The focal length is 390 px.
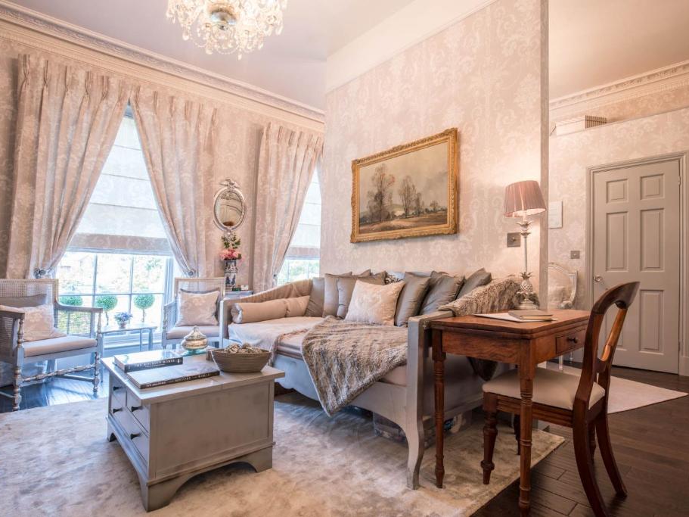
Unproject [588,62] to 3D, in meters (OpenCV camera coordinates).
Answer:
(2.89, -2.32, 4.72)

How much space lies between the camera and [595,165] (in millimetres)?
4963

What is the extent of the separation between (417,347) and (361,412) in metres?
1.24

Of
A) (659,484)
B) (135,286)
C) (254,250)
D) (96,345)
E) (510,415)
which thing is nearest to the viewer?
(659,484)

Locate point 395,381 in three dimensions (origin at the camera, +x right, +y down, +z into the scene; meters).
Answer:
(0.27, 0.67, 2.14)

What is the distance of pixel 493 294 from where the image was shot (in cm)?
253

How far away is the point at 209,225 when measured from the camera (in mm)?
5099

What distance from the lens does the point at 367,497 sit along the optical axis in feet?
6.07

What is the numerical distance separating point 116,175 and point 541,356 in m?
4.69

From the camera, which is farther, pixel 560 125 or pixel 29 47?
pixel 560 125

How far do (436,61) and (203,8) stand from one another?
6.57 ft

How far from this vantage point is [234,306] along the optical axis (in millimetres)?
3663

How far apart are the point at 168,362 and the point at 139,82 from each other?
387 cm

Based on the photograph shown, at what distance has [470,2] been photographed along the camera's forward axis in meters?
3.27

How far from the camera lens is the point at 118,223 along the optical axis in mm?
4502

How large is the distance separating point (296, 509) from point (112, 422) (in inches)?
52.1

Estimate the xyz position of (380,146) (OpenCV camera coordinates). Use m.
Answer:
(0.36, -1.15, 4.02)

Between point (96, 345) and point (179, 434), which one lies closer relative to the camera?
point (179, 434)

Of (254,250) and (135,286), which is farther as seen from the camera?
(254,250)

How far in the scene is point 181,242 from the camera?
4.82 metres

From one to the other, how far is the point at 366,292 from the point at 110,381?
1938 millimetres

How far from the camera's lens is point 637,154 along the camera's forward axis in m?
4.69

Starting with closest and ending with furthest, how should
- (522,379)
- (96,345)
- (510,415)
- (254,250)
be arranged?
(522,379), (510,415), (96,345), (254,250)
